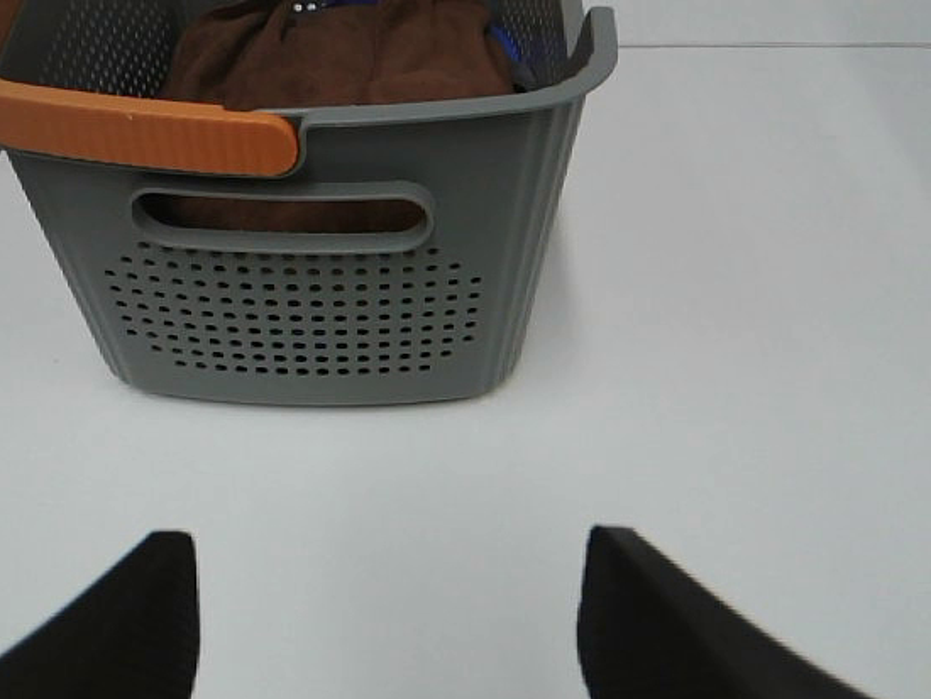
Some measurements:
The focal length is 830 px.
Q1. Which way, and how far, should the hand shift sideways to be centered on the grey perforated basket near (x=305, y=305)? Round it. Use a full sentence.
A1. For the fingers to line up with the grey perforated basket near (x=305, y=305), the hand should shift 3 cm to the left.

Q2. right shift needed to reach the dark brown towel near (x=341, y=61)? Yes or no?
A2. no

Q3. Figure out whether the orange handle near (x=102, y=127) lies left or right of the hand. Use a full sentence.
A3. Relative to the end effector, the orange handle near (x=102, y=127) falls on the left.

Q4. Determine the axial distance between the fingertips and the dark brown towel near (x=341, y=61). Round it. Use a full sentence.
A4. The gripper's remaining advance to be level with the dark brown towel near (x=341, y=61) is 42 cm.

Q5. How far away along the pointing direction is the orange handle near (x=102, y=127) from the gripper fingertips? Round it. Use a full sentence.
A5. Ignoring sideways offset, the orange handle near (x=102, y=127) is ahead of the fingertips along the gripper's pointing direction by 21 cm.

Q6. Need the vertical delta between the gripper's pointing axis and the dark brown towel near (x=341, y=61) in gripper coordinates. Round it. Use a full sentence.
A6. To bring the jaws onto the dark brown towel near (x=341, y=61) vertically in the wrist view, the gripper should travel 7 cm up.

